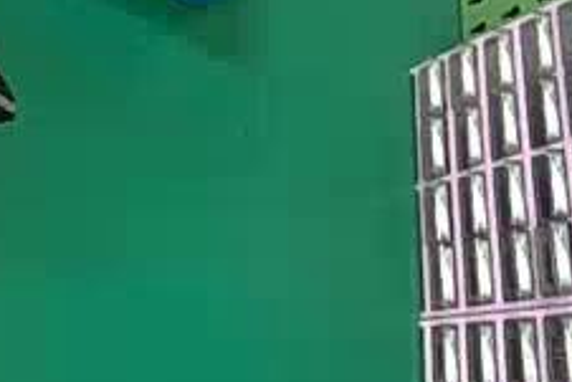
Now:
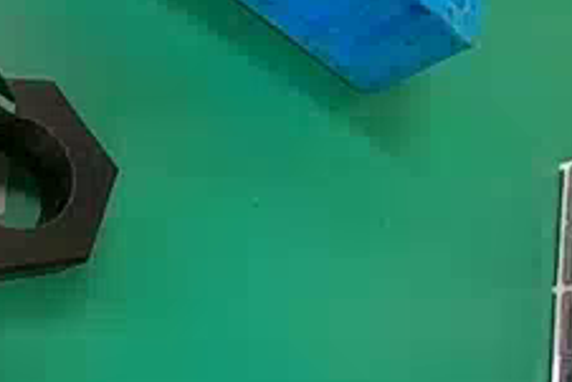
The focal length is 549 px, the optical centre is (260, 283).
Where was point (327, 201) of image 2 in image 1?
[172, 118]
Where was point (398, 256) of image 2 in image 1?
[254, 167]
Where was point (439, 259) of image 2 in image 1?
[296, 166]
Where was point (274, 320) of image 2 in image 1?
[131, 236]
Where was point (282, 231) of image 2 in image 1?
[126, 150]
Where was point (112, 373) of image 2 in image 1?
out of view
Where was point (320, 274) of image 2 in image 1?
[173, 189]
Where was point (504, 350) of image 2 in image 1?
[374, 246]
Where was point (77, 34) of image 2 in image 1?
out of view
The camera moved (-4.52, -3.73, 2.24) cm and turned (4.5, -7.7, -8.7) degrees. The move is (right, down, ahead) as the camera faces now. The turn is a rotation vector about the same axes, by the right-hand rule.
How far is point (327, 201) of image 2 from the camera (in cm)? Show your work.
In image 1: (172, 118)
Lens distortion: small
Without the rotation = (172, 118) rotated by (-4.5, 7.7, 8.7) degrees = (269, 160)
Disparity in x = 269 - 327 = -58 px
Pixels from centre = 269 - 260 = 9 px
Depth = (focal length * move right - pixels from centre * move ahead) / disparity = (549 * (-4.52) - 9 * 2.24) / (-58) = (-2481.48 - 20.16) / (-58) = -2501.64 / (-58) = 43.1 cm
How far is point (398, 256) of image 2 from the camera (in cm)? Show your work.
In image 1: (254, 167)
Lens distortion: small
Without the rotation = (254, 167) rotated by (-4.5, 7.7, 8.7) degrees = (342, 216)
Disparity in x = 342 - 398 = -56 px
Pixels from centre = 342 - 260 = 82 px
Depth = (focal length * move right - pixels from centre * move ahead) / disparity = (549 * (-4.52) - 82 * 2.24) / (-56) = (-2481.48 - 183.68) / (-56) = -2665.16 / (-56) = 47.6 cm
